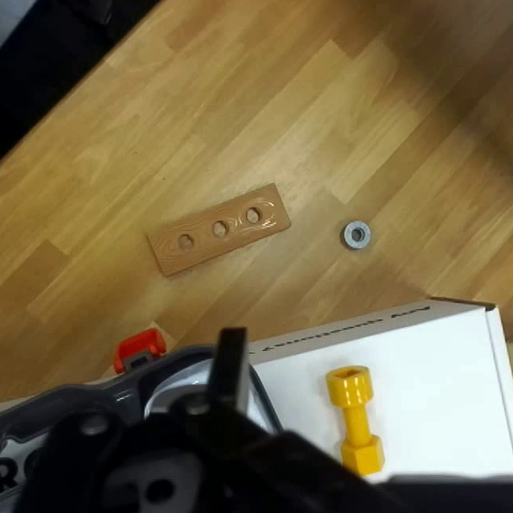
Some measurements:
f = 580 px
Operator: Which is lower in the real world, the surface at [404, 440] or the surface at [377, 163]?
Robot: the surface at [377, 163]
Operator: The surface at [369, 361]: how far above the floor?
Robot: ~0.107 m
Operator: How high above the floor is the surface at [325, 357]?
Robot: ~0.110 m
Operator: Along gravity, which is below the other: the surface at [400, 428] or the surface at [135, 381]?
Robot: the surface at [400, 428]
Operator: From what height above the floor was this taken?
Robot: ~0.488 m
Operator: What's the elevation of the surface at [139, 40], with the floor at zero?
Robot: ~0.000 m
